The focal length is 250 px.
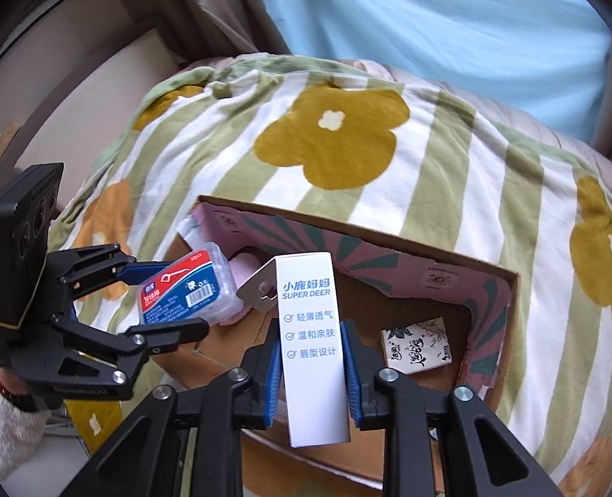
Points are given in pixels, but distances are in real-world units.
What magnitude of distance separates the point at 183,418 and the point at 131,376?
0.060 meters

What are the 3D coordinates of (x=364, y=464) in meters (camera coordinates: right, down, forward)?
(0.039, 0.144, 0.117)

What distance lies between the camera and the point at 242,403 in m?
0.067

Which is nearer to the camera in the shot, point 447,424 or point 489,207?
point 447,424

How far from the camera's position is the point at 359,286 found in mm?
266

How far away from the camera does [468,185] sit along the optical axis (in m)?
0.295

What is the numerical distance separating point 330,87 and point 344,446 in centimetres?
56.8

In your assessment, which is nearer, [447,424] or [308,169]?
[447,424]

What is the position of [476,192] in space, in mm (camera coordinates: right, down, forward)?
(240, -84, 289)

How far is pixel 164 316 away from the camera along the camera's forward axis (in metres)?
0.145

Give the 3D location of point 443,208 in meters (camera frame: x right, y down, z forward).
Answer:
(0.175, -0.054, 0.284)

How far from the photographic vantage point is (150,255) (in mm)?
370

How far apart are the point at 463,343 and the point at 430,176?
220 millimetres

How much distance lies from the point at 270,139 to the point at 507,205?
0.401m

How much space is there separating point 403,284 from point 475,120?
1.169 feet

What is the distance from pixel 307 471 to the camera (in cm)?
18.9

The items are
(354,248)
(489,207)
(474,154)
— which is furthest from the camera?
(474,154)

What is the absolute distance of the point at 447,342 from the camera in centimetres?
19.6

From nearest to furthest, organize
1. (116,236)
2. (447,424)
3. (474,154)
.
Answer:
(447,424) → (474,154) → (116,236)

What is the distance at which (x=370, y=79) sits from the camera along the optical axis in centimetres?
41.3

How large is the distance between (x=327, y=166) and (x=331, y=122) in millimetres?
102

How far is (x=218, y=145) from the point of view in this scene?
1.421 feet

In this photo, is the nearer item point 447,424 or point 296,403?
point 447,424
